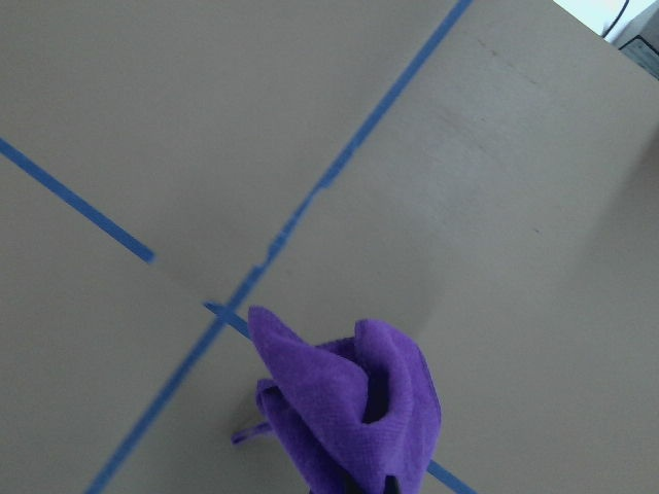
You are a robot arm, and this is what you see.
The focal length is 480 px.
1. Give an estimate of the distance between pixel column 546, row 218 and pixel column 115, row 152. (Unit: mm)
about 366 mm
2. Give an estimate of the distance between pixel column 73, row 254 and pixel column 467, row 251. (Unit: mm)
about 320 mm
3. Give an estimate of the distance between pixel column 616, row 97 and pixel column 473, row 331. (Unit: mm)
about 252 mm
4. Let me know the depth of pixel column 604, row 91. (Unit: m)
about 0.431 m
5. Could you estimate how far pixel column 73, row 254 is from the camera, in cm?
about 37.4 cm
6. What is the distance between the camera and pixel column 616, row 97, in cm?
about 43.1 cm
